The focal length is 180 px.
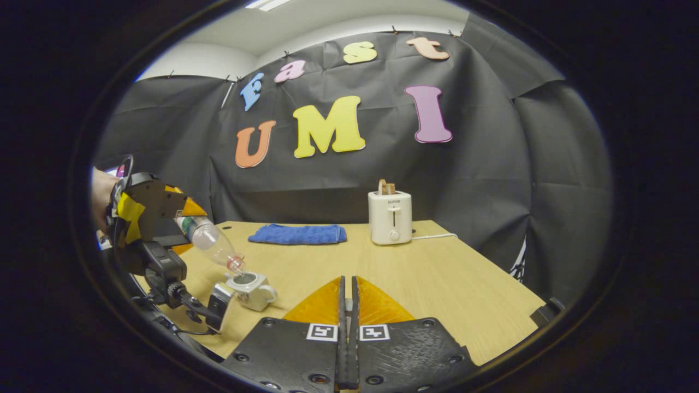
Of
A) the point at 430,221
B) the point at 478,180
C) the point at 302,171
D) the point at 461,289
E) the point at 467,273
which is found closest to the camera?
the point at 461,289

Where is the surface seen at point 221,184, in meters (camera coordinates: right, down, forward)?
(-0.983, -0.264, 1.143)

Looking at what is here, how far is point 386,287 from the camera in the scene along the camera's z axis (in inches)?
11.87

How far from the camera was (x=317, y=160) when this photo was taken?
0.840 meters

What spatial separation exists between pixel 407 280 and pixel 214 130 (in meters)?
1.827

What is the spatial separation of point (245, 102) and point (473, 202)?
1684 mm

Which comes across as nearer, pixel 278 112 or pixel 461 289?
pixel 461 289

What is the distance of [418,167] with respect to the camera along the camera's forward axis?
0.690m

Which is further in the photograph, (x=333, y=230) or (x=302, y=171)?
(x=302, y=171)

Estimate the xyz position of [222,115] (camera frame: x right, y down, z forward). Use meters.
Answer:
(-1.118, -1.004, 1.083)

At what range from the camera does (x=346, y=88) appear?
715 millimetres

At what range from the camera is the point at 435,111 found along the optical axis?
1.906 feet

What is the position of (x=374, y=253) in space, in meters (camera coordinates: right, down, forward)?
(0.077, 0.124, 0.484)

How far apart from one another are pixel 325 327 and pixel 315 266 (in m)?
0.364

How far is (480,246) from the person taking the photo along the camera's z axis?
2.104ft

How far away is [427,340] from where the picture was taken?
53mm

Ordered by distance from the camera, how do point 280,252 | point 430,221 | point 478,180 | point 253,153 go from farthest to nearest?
point 253,153 → point 430,221 → point 478,180 → point 280,252

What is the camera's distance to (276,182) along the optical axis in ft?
3.106

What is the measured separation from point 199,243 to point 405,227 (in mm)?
511

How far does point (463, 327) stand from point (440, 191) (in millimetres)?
658

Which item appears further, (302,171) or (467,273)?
(302,171)

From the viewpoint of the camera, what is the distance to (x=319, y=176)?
2.785ft

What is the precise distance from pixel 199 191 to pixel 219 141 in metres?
0.504
